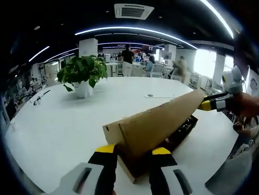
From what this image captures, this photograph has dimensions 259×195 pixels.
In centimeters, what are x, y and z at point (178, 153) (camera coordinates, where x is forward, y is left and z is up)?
(23.4, -15.8, -16.5)

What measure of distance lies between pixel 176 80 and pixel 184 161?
1204mm

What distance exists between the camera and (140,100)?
538mm

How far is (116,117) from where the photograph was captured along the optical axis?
0.384m

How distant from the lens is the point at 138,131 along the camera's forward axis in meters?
0.090

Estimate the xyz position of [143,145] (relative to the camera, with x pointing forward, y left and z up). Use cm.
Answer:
(8.8, -1.1, -4.4)

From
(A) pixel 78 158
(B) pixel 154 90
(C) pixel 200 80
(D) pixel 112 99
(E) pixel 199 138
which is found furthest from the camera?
(C) pixel 200 80

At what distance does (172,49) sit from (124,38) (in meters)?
3.285

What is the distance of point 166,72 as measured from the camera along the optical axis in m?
2.836

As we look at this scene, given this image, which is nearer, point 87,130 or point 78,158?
point 78,158

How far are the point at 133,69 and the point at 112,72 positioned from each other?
33.39 inches

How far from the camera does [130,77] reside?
40.32 inches

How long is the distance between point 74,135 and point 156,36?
5.440 m

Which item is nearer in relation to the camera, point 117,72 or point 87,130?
point 87,130

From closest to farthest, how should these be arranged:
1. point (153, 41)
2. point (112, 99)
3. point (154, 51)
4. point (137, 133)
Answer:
point (137, 133) < point (112, 99) < point (154, 51) < point (153, 41)

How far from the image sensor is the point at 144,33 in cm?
335.1

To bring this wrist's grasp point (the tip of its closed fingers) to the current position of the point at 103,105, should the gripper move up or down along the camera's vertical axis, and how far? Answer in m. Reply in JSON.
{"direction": "up", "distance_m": 0.050}

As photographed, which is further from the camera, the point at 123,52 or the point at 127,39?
the point at 127,39

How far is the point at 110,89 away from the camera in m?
0.674

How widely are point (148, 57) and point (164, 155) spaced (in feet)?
11.158

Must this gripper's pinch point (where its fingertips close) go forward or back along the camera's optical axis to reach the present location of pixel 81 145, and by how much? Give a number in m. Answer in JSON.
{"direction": "forward", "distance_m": 0.115}

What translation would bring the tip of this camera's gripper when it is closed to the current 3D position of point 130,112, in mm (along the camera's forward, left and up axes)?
(300, 14, 16)

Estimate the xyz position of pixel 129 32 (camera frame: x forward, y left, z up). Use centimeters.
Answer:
(336.9, 22.9, 398.9)

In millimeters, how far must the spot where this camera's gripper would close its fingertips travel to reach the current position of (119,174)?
154

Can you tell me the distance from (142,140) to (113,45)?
21.555 ft

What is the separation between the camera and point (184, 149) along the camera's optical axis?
9.63 inches

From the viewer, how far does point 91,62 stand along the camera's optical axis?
1.358 ft
